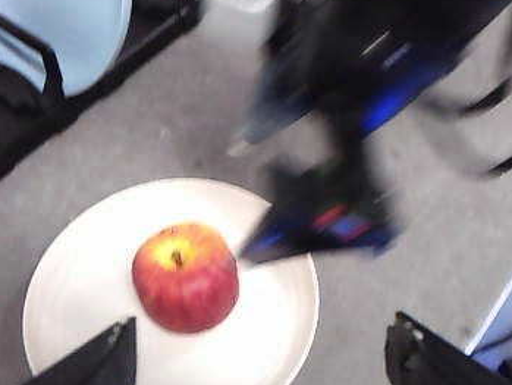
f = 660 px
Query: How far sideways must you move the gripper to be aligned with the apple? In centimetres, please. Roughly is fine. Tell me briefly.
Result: Approximately 5 centimeters to the left.
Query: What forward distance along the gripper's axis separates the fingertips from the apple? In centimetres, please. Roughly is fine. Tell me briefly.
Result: 28 centimeters along the approach axis.
